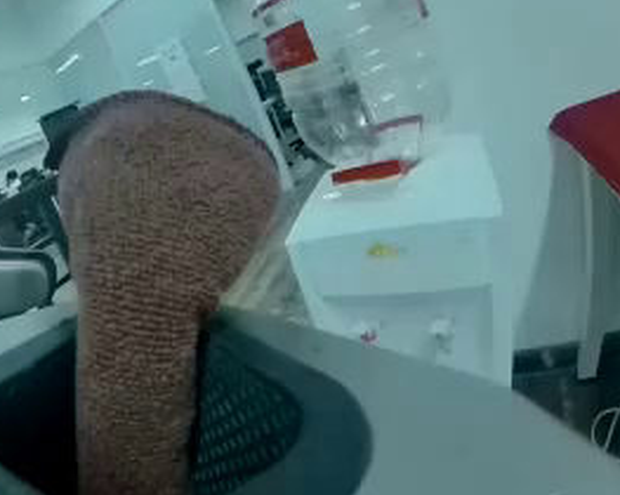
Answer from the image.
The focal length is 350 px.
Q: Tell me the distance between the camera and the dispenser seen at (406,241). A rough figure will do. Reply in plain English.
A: It's 50 centimeters away.
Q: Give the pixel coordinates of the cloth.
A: (147,276)
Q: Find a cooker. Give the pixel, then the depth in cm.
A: The camera can't see the cooker from here.
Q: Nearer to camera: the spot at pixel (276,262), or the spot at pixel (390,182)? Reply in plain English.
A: The spot at pixel (390,182) is the nearer one.
